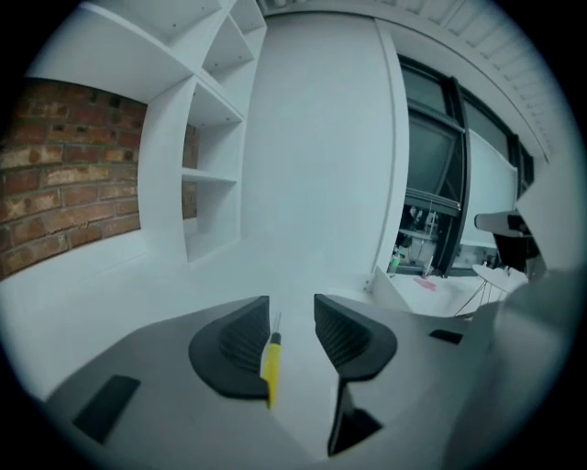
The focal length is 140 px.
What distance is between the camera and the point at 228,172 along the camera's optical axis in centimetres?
50.0

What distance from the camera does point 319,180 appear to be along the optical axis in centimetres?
76.2

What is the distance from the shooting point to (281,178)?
796 millimetres

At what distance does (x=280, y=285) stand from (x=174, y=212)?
12.44 inches

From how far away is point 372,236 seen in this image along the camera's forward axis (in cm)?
77.9

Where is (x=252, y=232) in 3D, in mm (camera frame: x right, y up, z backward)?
(-264, -16, -905)

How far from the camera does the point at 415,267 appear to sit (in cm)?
106.5

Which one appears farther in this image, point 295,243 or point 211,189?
point 295,243

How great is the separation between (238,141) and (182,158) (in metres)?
0.297

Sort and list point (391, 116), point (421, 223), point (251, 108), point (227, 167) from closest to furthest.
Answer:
point (227, 167)
point (391, 116)
point (251, 108)
point (421, 223)

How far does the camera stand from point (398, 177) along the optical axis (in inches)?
26.21

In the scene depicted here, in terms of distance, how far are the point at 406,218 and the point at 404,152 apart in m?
0.661

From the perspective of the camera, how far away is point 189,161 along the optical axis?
53.6 cm

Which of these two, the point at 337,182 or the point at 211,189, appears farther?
the point at 337,182

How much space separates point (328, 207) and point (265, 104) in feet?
2.572

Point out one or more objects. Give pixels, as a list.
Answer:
- slim yellow-handled screwdriver [271, 368]

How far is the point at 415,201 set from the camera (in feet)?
2.989

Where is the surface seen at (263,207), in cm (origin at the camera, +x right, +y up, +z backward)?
(-17.9, 14.6, -85.3)
